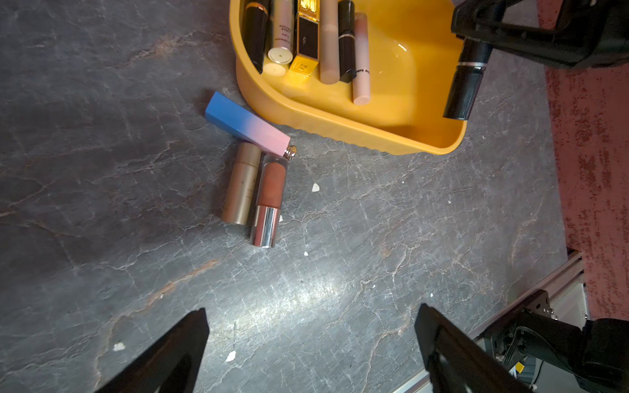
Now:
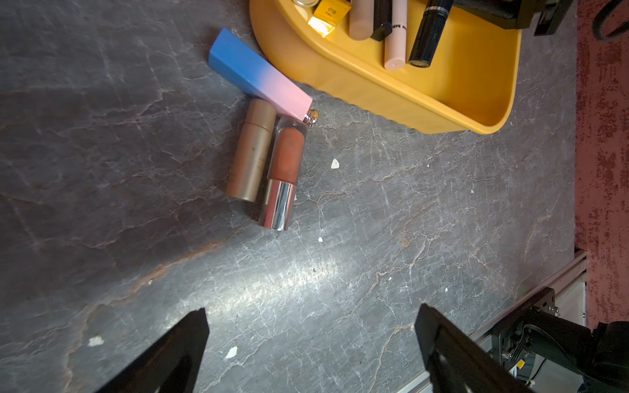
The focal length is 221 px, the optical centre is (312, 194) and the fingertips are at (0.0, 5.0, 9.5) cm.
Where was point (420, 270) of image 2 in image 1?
[403, 277]
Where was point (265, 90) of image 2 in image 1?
[250, 135]
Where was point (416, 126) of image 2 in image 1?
[386, 150]
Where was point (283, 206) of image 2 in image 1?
[270, 227]
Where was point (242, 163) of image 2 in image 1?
[233, 195]
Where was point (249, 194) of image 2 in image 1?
[240, 218]
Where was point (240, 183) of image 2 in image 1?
[232, 210]
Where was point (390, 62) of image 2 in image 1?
[357, 99]
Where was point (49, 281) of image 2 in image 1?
[85, 298]
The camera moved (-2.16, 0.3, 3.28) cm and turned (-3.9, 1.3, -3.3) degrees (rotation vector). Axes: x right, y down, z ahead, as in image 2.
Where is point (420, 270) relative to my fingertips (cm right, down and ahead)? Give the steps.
In image 1: (403, 277)
Lens distortion: small
With the camera's turn undone = (403, 277) rotated by (3.9, -1.3, 3.3) degrees = (391, 264)
Parallax in x = 391 − 420 = -29 px
Pixels from centre = 391 − 312 = 79 px
Depth = (focal length × move right − pixels from centre × move ahead) ÷ parallax = (221 × (-2.16) − 79 × 3.28) ÷ (-29) = (-477.36 − 259.12) ÷ (-29) = -736.48 ÷ (-29) = 25.4 cm
Right of the camera ≈ 12.4 cm
Down from the camera ≈ 8.1 cm
Offset = (right, down, depth) − fingertips = (12.4, 8.1, 25.4) − (0.0, 5.0, 9.5) = (12.4, 3.1, 15.9) cm
Between the fingers? no
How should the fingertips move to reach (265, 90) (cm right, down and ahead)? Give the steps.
In image 1: (250, 135)
Lens distortion: small, but non-square pixels can throw off triangulation
Depth ≈ 14.9 cm
Right of the camera ≈ -3.1 cm
Down from the camera ≈ -6.6 cm
Offset = (right, down, depth) − fingertips = (-3.1, -6.6, 14.9) − (0.0, 5.0, 9.5) = (-3.1, -11.6, 5.4) cm
Between the fingers? no
